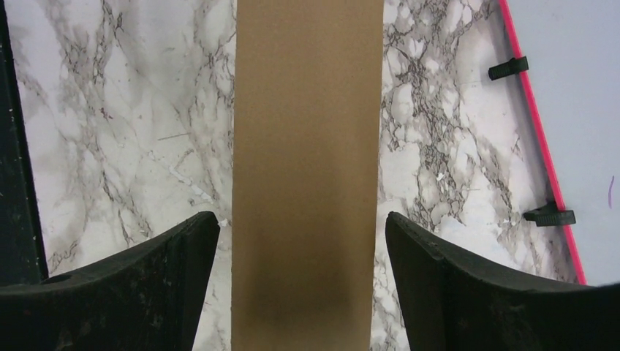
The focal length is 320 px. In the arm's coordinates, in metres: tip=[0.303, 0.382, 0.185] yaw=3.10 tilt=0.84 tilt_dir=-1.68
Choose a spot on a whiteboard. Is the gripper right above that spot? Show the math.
Whiteboard: at (566, 31)
Where the gripper would land: (300, 217)
Gap right in the image ≈ 0.232 m
Gap up in the image ≈ 0.139 m
Image right, in the arm's axes = (cos(yaw), sin(yaw)) = (cos(3.10), sin(3.10)) = (-0.999, 0.042)
Image up, in the arm's axes = (-sin(yaw), cos(yaw)) = (-0.042, -0.999)
Move = gap right * image right + gap up * image up = 0.232 * (-0.999, 0.042) + 0.139 * (-0.042, -0.999) = (-0.238, -0.129) m
Goal = tip + move = (0.303, 0.382) + (-0.238, -0.129) = (0.065, 0.253) m
Length of the move = sqrt((-0.238)^2 + (-0.129)^2) = 0.271 m
Lined up (within 0.02 m)? 0.271 >= 0.02, so no
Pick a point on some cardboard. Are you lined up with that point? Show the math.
Cardboard: at (308, 42)
Where the gripper would land: (300, 217)
Gap right in the image ≈ 0.003 m
Gap up in the image ≈ 0.074 m
Image right, in the arm's axes = (cos(yaw), sin(yaw)) = (cos(3.10), sin(3.10)) = (-0.999, 0.042)
Image up, in the arm's axes = (-sin(yaw), cos(yaw)) = (-0.042, -0.999)
Move = gap right * image right + gap up * image up = 0.003 * (-0.999, 0.042) + 0.074 * (-0.042, -0.999) = (-0.006, -0.074) m
Goal = tip + move = (0.303, 0.382) + (-0.006, -0.074) = (0.297, 0.308) m
Length of the move = sqrt((-0.006)^2 + (-0.074)^2) = 0.074 m
Lined up (within 0.02 m)? 0.074 >= 0.02, so no
